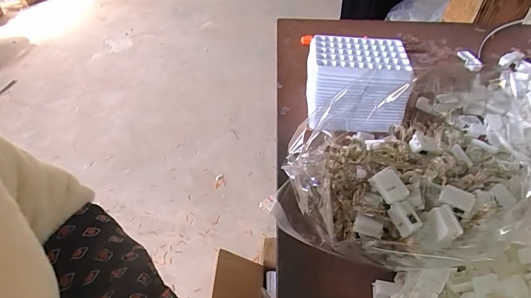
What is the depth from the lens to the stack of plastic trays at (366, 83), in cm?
46.7
